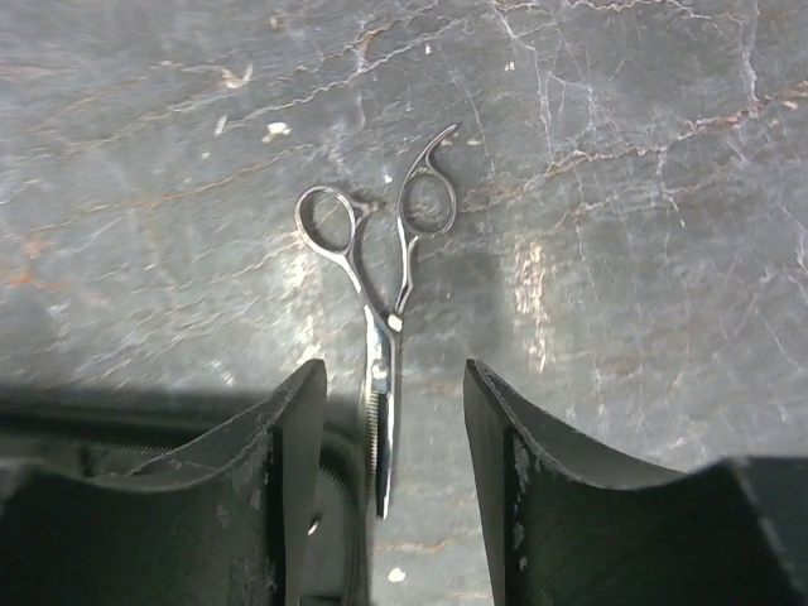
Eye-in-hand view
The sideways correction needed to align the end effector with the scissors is 0.7 cm to the left.
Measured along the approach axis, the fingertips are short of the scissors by 2.1 cm.
